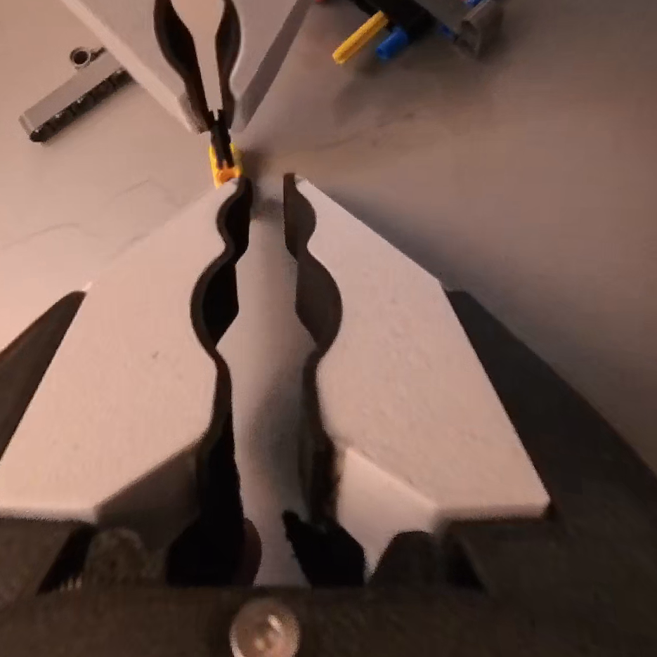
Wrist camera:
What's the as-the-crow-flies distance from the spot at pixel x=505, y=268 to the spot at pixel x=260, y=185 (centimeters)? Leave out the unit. 6.9
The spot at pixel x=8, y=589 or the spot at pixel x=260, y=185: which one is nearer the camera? spot at pixel x=8, y=589
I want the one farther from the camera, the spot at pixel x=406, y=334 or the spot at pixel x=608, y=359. spot at pixel x=608, y=359
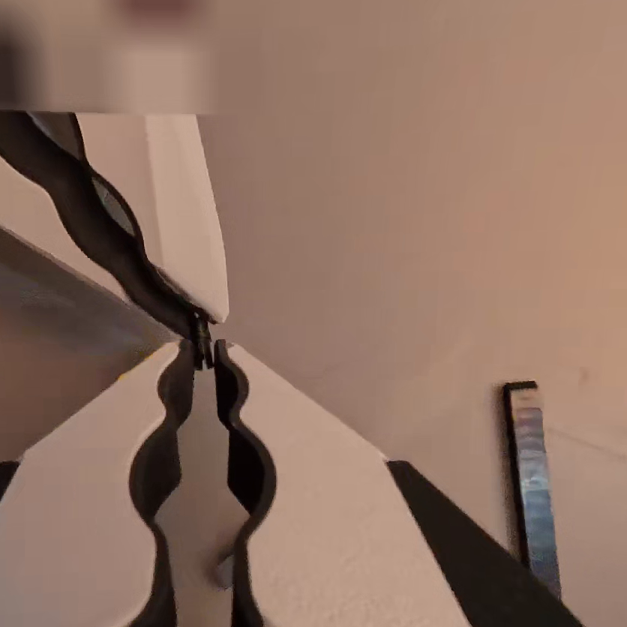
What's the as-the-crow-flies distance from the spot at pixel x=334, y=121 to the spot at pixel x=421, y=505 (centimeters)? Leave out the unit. 15.4
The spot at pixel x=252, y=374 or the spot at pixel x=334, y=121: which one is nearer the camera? spot at pixel x=252, y=374
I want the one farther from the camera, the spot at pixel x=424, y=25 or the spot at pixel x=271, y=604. spot at pixel x=424, y=25
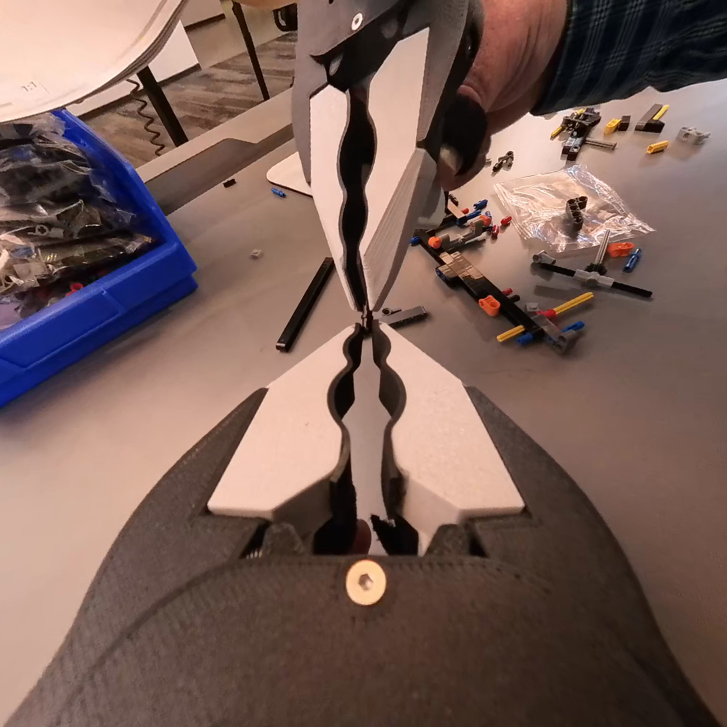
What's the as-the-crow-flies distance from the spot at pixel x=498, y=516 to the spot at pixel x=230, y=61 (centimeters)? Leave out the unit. 545.8
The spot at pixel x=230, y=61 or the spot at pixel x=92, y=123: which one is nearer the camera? spot at pixel x=92, y=123
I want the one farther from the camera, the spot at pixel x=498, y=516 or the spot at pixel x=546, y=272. spot at pixel x=546, y=272
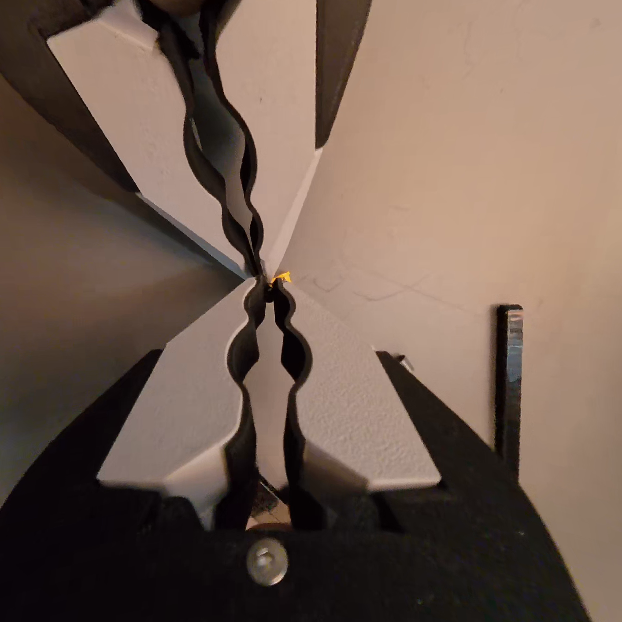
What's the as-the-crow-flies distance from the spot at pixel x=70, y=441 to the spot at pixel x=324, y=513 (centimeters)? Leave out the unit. 14.3
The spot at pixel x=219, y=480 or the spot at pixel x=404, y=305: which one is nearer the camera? spot at pixel x=219, y=480
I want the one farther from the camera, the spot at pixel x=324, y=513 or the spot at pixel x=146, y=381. spot at pixel x=324, y=513
